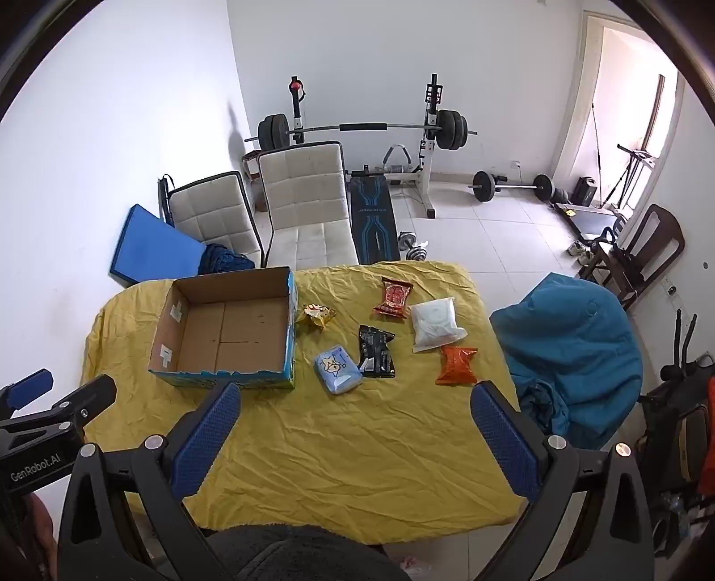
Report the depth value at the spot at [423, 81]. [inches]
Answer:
About 62.1 inches.
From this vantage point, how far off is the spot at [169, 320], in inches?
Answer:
Roughly 22.8 inches.
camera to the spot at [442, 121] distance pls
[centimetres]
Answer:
Depth: 160.5 centimetres.
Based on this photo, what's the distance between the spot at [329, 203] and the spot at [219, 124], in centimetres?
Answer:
I'd say 106.6 centimetres.
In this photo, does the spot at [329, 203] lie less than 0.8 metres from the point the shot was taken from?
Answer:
no
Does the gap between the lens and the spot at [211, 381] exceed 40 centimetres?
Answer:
yes
